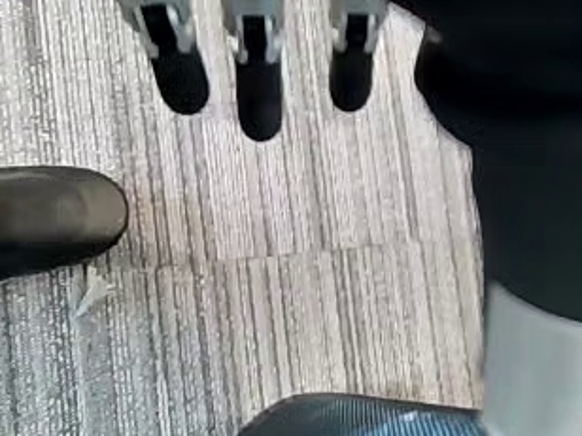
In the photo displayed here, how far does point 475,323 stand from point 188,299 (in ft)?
0.888

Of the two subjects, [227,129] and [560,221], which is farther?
[227,129]

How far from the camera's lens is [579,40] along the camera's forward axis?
0.140 ft

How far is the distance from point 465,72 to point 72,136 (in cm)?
40.0

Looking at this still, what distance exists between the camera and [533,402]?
70 millimetres

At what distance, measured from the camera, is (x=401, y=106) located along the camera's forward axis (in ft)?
1.743

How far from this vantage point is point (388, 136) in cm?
52.0

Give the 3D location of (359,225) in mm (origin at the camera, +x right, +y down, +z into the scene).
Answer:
(61, 6, 492)

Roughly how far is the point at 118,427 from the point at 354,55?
1.094 ft

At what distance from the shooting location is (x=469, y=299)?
1.727 ft

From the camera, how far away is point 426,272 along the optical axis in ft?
1.674

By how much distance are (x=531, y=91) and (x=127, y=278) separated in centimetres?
39.2

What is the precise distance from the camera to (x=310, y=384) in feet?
1.475

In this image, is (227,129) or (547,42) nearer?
(547,42)

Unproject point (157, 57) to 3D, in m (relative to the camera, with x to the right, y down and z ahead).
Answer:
(-0.038, -0.047, 0.168)

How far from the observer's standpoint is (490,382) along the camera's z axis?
7.6cm

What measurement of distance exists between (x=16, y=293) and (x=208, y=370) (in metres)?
0.141

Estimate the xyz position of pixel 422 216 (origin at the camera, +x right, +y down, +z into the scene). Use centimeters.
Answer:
(12.2, -0.2, 52.0)

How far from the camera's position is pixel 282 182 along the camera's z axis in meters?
0.470
